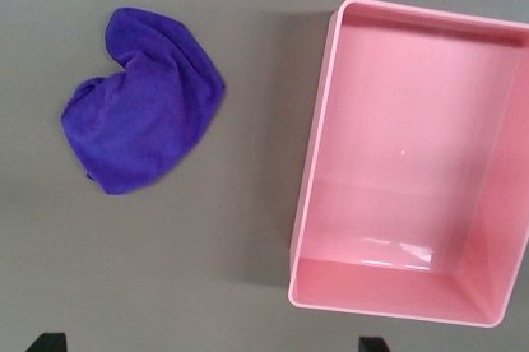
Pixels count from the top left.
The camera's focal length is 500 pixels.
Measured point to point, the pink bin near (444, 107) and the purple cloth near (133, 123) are 356 mm apart.
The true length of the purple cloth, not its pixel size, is 209 mm.
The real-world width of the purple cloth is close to 141 mm.
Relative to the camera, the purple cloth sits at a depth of 545 mm.
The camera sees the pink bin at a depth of 572 mm.
